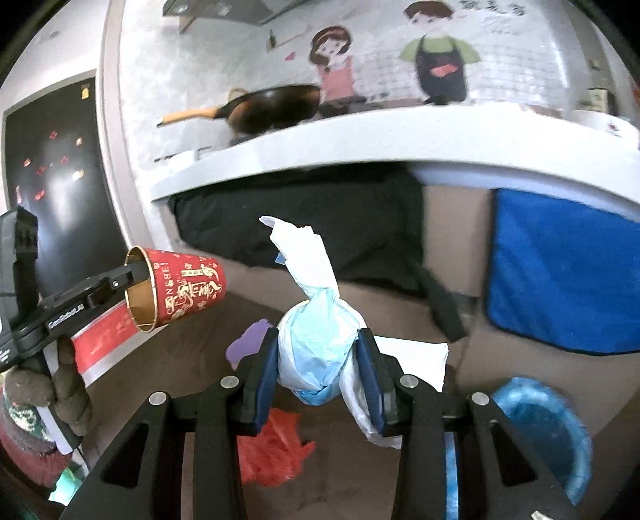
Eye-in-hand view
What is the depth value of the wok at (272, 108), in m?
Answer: 0.546
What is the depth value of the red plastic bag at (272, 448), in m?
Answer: 0.223
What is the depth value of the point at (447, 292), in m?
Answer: 0.259
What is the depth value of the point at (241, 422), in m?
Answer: 0.060
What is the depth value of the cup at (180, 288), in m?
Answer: 0.161
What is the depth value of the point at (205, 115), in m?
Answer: 0.547
